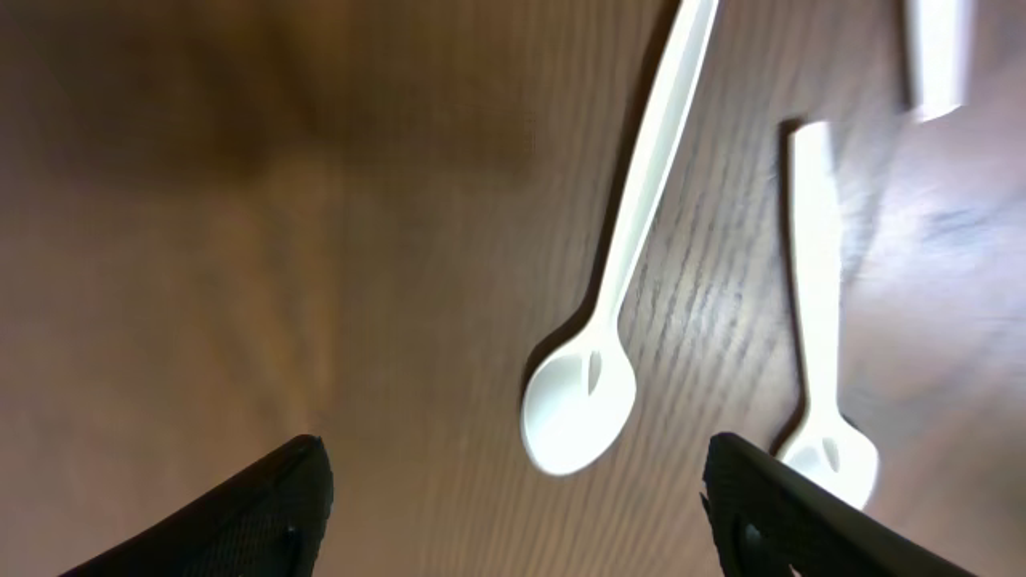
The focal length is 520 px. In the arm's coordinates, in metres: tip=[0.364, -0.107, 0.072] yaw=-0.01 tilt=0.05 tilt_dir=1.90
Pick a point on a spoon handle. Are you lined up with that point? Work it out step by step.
Spoon handle: pixel (670, 95)
Where the gripper would land: (513, 299)
Gap right in the image ≈ 0.043 m
Gap up in the image ≈ 0.063 m
Image right, in the arm's axes = (cos(yaw), sin(yaw)) = (cos(-0.01), sin(-0.01)) = (1.000, -0.010)
Image up, in the arm's axes = (-sin(yaw), cos(yaw)) = (0.010, 1.000)
Move = gap right · image right + gap up · image up = 0.043 · (1.000, -0.010) + 0.063 · (0.010, 1.000) = (0.044, 0.063) m
Goal = tip + move = (0.364, -0.107) + (0.044, 0.063) = (0.408, -0.044) m
Distance to move = √(0.044² + 0.063²) = 0.077 m
Lined up (within 0.02 m)? 0.077 ≥ 0.02, so no
